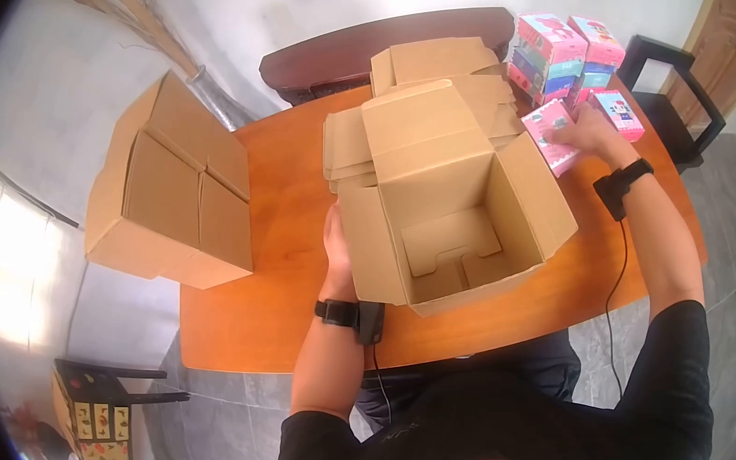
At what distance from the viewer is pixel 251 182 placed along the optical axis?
1.976 feet

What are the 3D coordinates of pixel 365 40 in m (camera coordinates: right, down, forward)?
(-0.024, -0.569, 0.728)

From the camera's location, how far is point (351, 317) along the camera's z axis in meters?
0.389

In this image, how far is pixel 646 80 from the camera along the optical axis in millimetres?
702

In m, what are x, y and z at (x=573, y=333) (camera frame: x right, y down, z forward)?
(0.882, 0.461, 0.954)

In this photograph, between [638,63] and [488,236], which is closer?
[488,236]

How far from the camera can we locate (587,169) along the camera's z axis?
381 mm

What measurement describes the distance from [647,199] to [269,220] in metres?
0.619

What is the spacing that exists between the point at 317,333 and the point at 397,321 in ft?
0.400

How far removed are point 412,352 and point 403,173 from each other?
0.861 feet

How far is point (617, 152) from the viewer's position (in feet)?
0.839

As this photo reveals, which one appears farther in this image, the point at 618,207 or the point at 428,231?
the point at 428,231

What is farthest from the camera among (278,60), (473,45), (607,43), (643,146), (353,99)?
(278,60)

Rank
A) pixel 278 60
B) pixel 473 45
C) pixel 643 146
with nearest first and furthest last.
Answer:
pixel 643 146, pixel 473 45, pixel 278 60

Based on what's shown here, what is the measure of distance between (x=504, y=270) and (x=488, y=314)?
0.072 meters

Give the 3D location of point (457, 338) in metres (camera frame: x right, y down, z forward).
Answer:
(0.131, 0.163, 0.392)

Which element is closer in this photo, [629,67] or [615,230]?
[615,230]

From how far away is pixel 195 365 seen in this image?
1.689ft

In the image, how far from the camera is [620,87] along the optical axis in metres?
0.458

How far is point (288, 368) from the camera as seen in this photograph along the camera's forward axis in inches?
17.91

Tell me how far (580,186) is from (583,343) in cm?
97.5

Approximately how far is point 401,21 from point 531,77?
52.6 centimetres

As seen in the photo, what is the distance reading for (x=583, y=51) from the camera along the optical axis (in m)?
0.306
